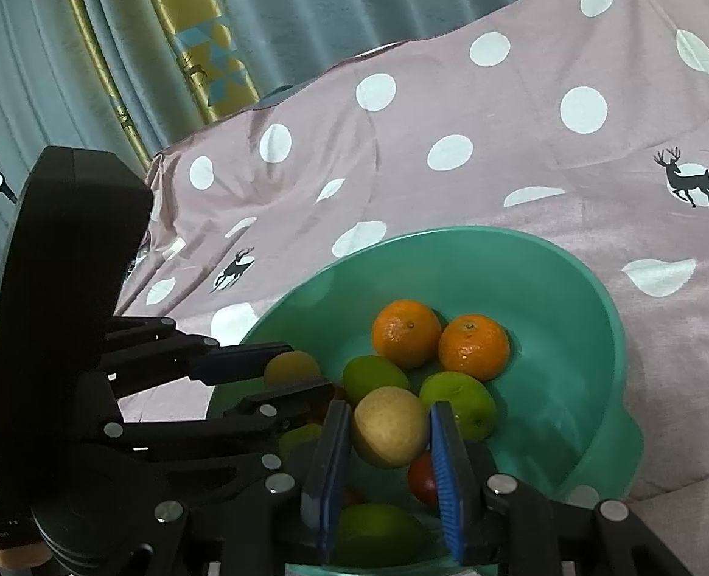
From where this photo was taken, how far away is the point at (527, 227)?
31 cm

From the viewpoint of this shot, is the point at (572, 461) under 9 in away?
yes

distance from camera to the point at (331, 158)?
61 cm

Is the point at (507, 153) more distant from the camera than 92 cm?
no

